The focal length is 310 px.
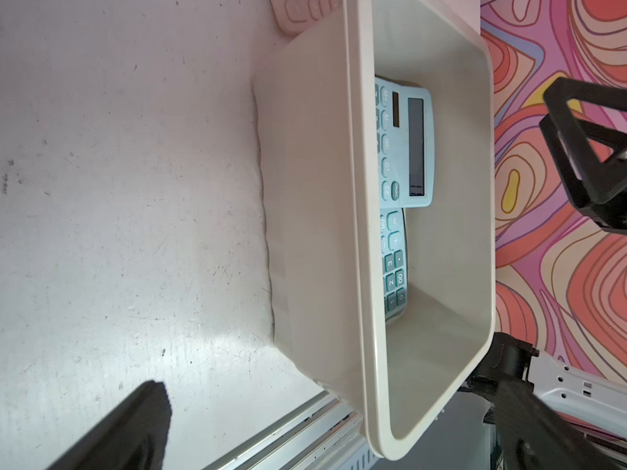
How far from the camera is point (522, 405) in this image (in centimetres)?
7.4

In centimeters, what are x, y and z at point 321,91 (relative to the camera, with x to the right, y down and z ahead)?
(0.6, -8.3, 19.3)

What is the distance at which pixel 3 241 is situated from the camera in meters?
0.19

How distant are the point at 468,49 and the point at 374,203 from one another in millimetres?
200

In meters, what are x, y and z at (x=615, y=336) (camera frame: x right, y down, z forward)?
(0.599, 0.189, 0.561)

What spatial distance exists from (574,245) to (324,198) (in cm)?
66.4

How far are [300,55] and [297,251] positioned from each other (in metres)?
0.13

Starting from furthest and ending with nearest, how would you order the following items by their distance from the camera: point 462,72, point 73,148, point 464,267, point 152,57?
point 464,267 → point 462,72 → point 152,57 → point 73,148

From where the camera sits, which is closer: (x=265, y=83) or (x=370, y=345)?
(x=370, y=345)

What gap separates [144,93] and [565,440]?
26.9cm

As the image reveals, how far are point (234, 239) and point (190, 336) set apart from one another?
0.08m

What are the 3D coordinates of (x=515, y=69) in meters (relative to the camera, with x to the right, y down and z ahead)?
(0.457, -0.350, 0.647)

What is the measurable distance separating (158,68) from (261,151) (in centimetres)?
9.0

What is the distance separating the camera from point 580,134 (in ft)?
0.62

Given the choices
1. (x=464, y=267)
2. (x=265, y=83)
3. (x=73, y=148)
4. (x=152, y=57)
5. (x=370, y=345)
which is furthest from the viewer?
(x=464, y=267)

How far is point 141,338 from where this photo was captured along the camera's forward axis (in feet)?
0.77

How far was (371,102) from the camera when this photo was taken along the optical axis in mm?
165

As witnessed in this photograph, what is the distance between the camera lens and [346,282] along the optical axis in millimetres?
198

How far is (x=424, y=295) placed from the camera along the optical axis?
368mm

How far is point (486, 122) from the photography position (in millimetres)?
298

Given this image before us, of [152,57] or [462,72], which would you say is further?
[462,72]

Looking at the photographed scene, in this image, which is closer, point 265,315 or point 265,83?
point 265,83

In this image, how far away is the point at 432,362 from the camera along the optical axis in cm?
28.3
